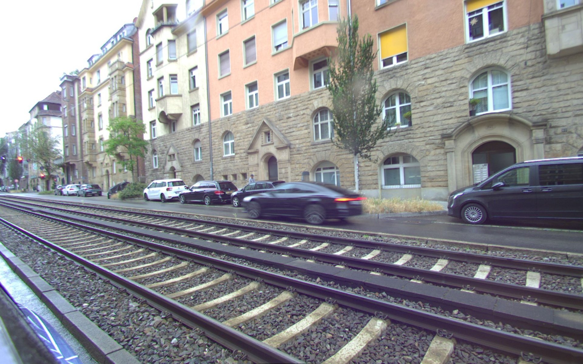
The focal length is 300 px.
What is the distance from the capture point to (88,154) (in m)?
44.6

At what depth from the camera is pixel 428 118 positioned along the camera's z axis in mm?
14618

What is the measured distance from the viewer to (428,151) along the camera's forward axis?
14.7 metres

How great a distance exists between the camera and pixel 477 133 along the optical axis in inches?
524

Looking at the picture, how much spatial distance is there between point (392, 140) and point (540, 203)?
26.4 ft

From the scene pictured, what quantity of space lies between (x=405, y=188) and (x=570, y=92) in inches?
283

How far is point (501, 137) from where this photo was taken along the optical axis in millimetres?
12865

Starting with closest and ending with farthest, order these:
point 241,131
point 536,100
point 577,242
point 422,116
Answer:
point 577,242 < point 536,100 < point 422,116 < point 241,131

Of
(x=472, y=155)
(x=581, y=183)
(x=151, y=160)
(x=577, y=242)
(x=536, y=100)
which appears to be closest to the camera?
(x=577, y=242)

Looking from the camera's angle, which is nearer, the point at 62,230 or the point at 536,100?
the point at 62,230

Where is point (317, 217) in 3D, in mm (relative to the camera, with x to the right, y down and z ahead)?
(962, 1115, 9635)

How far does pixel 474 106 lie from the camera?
13.4 meters

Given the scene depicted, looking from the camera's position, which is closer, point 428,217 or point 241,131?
point 428,217

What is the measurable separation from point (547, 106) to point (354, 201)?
928 cm

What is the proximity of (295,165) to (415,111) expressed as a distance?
810 cm

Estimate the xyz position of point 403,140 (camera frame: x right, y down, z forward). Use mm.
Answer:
(5902, -2022, 15416)

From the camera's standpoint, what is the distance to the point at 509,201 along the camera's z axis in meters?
8.78

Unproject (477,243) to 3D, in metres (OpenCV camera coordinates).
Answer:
(5.78, 1.86, 9.21)

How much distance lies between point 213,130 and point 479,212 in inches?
836

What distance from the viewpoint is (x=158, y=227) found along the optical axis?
10.0 metres

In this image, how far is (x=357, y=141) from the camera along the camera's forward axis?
13410 mm

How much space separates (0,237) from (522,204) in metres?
15.4

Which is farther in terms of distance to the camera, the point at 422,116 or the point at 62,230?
the point at 422,116
